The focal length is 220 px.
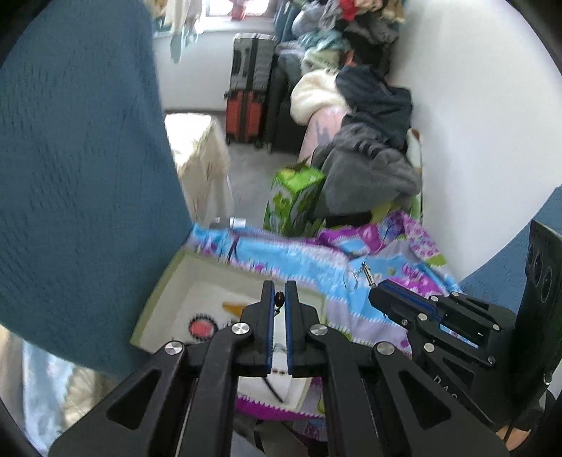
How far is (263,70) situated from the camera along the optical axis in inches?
42.65

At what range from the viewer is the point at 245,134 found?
146.0cm

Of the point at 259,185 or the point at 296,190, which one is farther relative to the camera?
the point at 259,185

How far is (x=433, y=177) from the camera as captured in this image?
0.710 meters

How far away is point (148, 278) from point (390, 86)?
46.43 inches

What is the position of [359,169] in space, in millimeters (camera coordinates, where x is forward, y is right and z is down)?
(648, 263, -201)

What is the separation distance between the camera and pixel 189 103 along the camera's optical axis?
5.966 feet

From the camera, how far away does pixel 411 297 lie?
0.422ft

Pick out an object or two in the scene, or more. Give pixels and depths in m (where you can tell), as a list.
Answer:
- open white jewelry box (165, 292): 0.296 m
- small dark bead (279, 299)
- floral bedsheet (417, 279): 0.517 m

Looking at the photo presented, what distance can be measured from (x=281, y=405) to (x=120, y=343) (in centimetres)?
26.5

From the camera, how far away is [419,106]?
76.2 centimetres

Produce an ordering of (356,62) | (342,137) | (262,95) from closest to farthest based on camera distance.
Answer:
(342,137)
(356,62)
(262,95)

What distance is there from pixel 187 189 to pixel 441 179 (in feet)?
2.922

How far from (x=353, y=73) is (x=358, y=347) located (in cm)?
102.1

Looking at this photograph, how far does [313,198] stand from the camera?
35.27 inches

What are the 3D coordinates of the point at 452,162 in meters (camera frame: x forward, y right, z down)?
(0.591, 0.665, -0.263)

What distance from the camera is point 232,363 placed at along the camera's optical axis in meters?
0.061

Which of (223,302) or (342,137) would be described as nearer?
(223,302)
